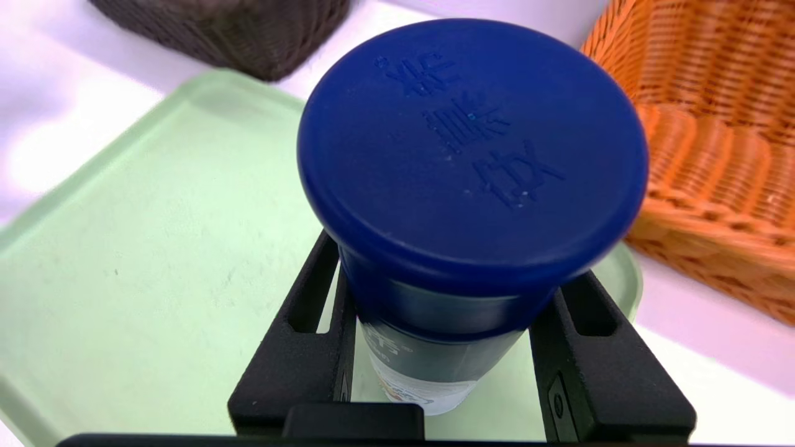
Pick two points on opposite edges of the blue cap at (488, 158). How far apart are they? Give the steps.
Actual size ~ 5.5 cm
Edges: (298, 137), (647, 177)
Size in pixels = sqrt((647 - 298)**2 + (177 - 137)**2) = 351 px
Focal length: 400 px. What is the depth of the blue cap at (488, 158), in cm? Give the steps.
Depth = focal length * actual size / size in pixels = 400 * 5.5 / 351 = 6.3 cm
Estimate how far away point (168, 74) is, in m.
0.384
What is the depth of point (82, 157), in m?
0.333
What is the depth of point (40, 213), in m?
0.298
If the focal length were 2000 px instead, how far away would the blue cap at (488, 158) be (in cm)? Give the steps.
Depth = focal length * actual size / size in pixels = 2000 * 5.5 / 351 = 31.3 cm
